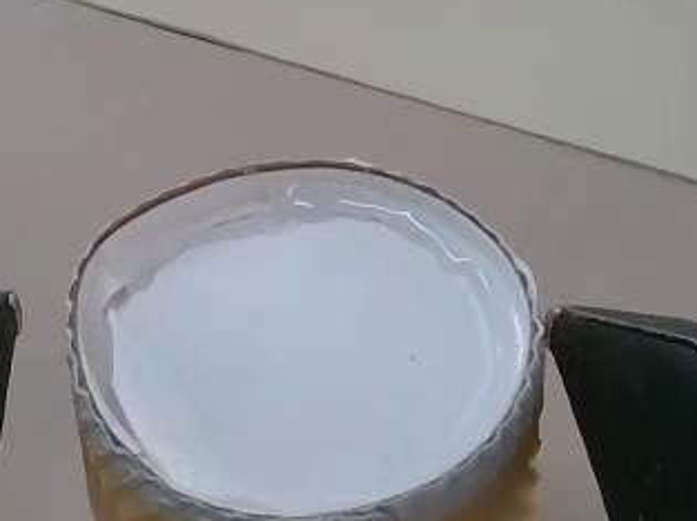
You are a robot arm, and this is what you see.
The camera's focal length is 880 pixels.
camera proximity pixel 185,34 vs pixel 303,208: Pixel 303,208.
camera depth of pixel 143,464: 9.0 centimetres.
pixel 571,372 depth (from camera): 10.6 centimetres.
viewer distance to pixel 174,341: 10.5 centimetres.
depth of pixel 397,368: 10.3 centimetres.
